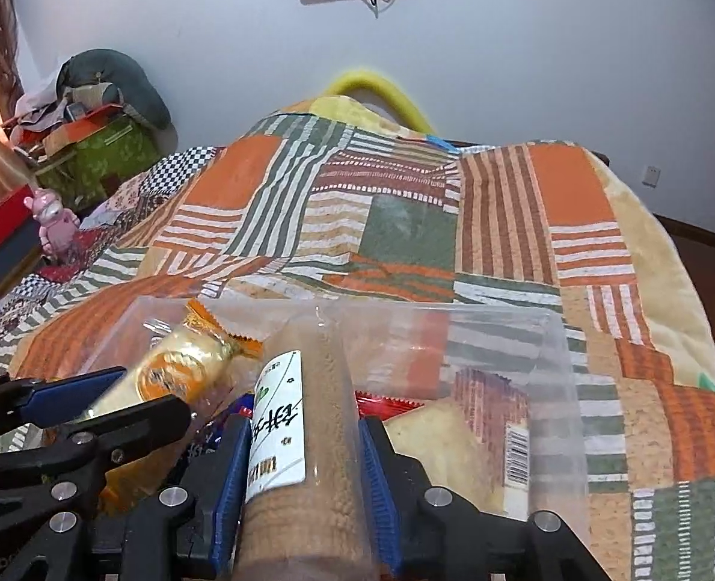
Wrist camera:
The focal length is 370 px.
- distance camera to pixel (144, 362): 139 mm.
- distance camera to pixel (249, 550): 66 mm.
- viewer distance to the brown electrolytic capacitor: Brown electrolytic capacitor not visible.
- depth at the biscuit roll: 91 mm.
